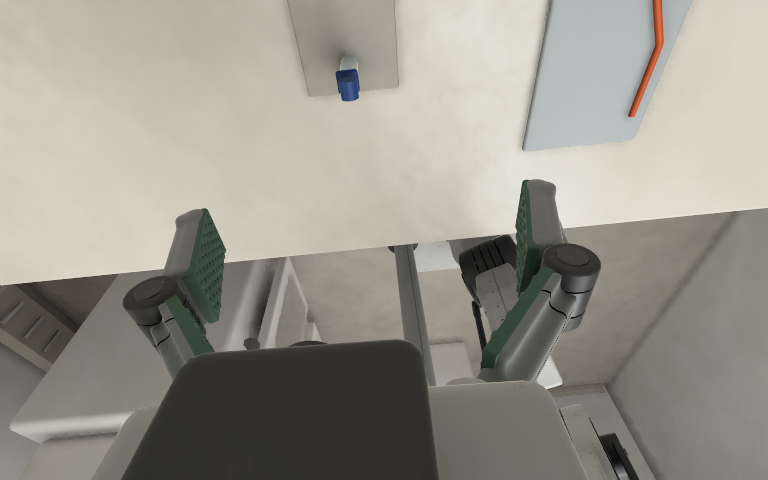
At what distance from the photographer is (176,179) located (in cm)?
43.7

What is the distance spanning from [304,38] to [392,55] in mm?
89

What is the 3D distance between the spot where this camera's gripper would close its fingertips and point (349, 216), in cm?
33.6

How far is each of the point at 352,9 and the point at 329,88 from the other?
77mm

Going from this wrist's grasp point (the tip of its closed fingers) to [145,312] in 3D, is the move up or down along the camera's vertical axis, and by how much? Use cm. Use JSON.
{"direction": "down", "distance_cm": 3.3}

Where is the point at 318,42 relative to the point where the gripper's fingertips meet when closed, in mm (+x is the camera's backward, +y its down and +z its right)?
(-181, -186, -57)

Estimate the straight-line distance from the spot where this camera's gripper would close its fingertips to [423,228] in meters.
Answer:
0.36

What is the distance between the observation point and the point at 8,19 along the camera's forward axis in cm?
31.8

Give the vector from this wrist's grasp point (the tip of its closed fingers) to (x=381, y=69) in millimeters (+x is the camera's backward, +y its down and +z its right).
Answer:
(-201, -169, 6)

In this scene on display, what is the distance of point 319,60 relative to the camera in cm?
35.0

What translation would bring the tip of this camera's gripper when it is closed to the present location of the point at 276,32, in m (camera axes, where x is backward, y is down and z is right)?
(-0.178, -0.194, -0.098)

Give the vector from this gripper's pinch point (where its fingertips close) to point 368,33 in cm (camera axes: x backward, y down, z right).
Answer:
(-17.8, -19.3, -0.7)

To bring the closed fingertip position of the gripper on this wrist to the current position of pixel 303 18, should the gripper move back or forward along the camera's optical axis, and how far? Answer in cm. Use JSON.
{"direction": "forward", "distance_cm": 16.7}

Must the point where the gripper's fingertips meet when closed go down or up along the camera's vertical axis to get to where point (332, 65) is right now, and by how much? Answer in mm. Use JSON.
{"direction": "up", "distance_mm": 171}

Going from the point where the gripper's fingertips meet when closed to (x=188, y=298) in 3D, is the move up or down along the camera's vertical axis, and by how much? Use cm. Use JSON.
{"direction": "down", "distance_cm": 3.2}

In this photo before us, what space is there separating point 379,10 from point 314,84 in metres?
0.10

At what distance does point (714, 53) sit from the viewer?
0.37 metres

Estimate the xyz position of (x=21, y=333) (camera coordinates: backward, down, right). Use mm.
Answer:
(-1715, 472, -1830)

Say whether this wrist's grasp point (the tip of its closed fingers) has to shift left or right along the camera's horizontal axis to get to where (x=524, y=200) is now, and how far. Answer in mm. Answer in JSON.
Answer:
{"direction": "right", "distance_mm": 65}

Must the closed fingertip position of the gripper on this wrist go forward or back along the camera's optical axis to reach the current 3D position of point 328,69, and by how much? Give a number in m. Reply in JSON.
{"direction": "forward", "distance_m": 0.198}
